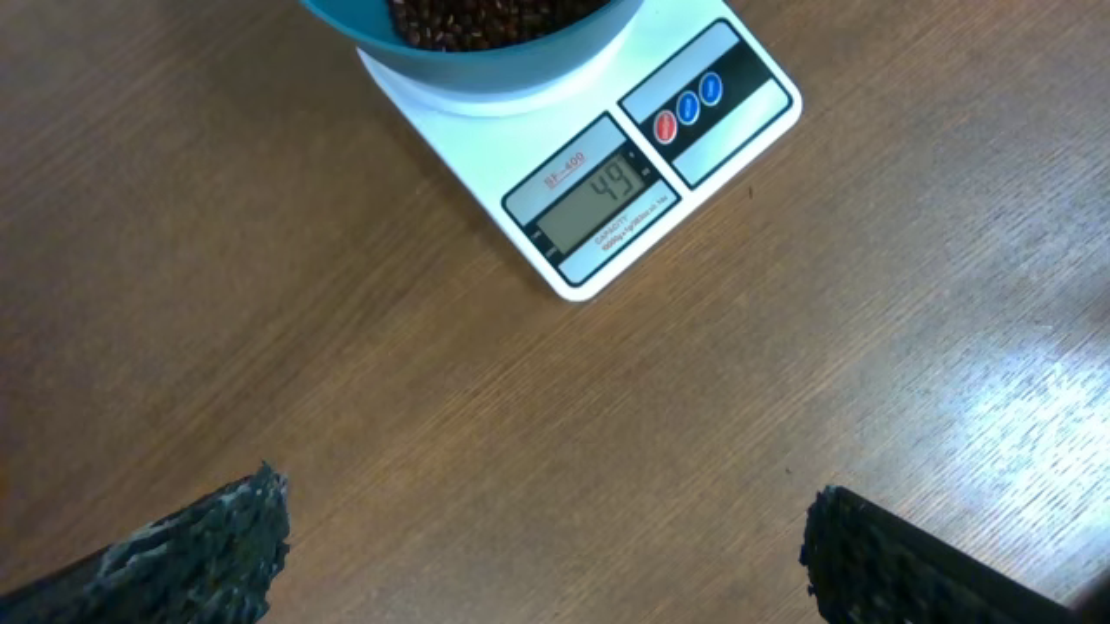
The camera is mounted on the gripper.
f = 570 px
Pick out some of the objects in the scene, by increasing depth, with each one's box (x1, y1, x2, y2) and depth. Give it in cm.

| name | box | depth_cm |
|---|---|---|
| blue bowl | [302, 0, 643, 94] | 24.7 |
| white digital kitchen scale | [361, 0, 801, 302] | 26.7 |

